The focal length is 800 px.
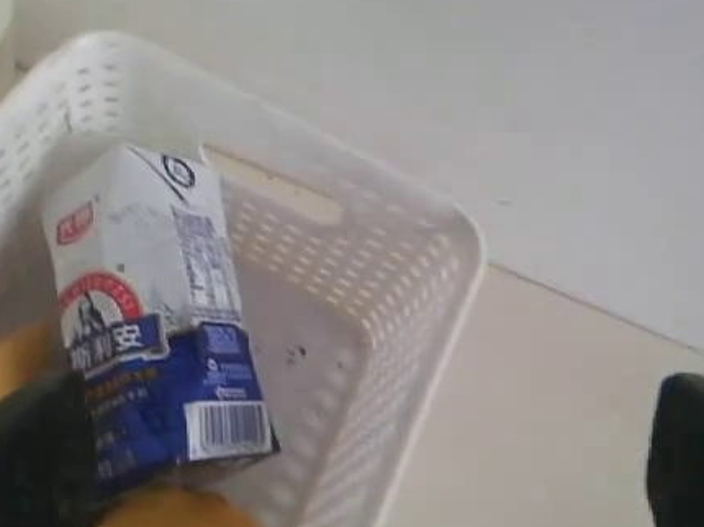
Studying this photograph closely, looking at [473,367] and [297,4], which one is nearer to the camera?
[297,4]

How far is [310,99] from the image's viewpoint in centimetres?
29.2

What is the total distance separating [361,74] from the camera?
10.70 inches

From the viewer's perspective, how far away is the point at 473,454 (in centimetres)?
31.1

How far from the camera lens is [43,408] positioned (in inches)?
4.06

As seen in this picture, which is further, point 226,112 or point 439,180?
point 439,180

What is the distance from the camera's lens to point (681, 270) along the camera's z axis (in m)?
0.31

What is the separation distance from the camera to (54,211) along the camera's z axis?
0.845 ft

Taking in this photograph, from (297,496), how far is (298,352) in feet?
0.17

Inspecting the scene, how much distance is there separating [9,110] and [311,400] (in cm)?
14.3

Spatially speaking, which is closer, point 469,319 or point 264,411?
point 264,411

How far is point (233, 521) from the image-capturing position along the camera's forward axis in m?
0.23

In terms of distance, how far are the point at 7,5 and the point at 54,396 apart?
18.5 centimetres

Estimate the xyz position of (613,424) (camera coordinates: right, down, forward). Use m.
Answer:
(0.105, 0.065, 0.331)

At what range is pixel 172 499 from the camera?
0.748ft

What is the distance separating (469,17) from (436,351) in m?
0.10

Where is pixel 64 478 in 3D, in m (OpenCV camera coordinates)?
(-0.035, 0.026, 0.103)
